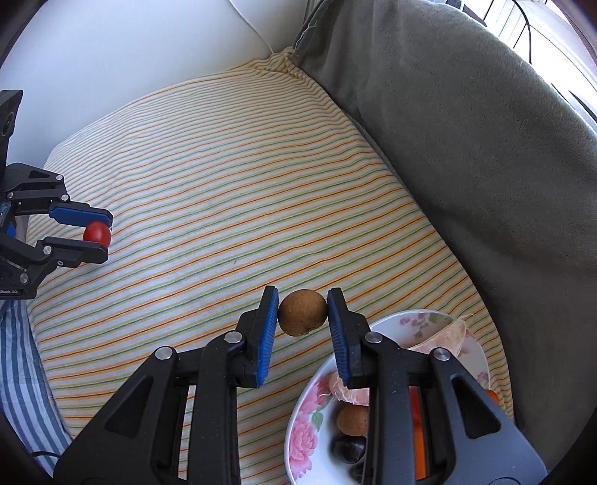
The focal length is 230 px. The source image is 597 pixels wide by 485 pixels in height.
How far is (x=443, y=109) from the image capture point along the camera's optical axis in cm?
14.8

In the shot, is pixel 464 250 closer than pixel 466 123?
No

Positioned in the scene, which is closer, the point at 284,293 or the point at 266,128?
the point at 284,293

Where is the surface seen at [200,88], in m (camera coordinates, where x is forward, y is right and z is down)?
(0.269, -0.150, -0.221)

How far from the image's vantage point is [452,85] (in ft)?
0.414

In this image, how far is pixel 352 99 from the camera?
26.0 centimetres

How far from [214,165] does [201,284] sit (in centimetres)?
11.6

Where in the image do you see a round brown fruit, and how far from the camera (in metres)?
[302, 312], 0.108 metres

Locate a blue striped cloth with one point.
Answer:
(22, 366)

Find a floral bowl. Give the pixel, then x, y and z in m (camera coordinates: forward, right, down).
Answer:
(310, 407), at (0.105, 0.006, 0.099)

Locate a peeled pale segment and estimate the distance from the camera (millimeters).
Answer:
(353,394), 102 millimeters

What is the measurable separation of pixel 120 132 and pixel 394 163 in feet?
1.143

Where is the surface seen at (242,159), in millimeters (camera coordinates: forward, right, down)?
(214, -57, -76)

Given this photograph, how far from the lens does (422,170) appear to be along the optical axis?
0.667ft

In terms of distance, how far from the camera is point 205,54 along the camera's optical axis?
0.254 meters

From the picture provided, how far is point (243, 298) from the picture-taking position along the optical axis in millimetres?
157

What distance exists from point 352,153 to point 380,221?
3.21 inches

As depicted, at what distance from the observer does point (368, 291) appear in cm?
17.1

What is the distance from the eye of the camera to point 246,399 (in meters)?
0.122

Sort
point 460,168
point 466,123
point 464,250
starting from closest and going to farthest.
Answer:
1. point 466,123
2. point 460,168
3. point 464,250

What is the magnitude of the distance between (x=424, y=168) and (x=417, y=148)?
21mm
